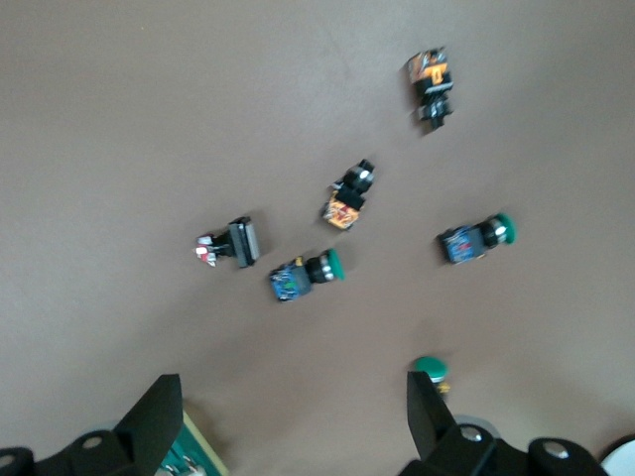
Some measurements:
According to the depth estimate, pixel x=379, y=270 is 17.8 in from the camera.
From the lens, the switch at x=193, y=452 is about 17.3 in away.
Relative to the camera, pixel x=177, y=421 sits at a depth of 5.7 in.
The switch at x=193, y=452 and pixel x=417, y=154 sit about 16.8 in from each other.
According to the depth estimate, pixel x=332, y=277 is 16.5 in from the camera.
